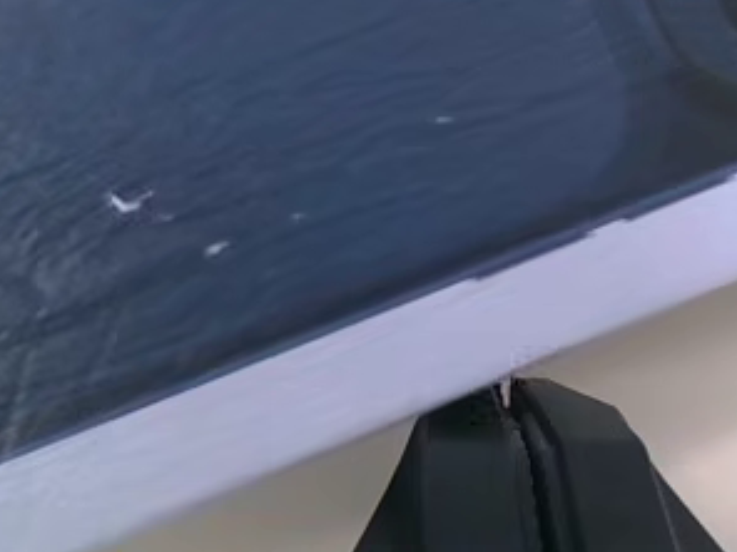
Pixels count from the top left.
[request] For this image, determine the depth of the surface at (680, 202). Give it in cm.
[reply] Depth: 8.7 centimeters.
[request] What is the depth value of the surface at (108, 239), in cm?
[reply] The depth is 8.5 centimeters.
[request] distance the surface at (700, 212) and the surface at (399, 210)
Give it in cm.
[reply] That's roughly 2.7 centimeters.
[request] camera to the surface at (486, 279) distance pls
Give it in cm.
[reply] 8.4 centimeters.
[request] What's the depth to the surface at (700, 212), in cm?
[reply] The camera is 8.7 centimeters from the surface at (700, 212).
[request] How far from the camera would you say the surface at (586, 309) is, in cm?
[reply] The depth is 8.5 centimeters.
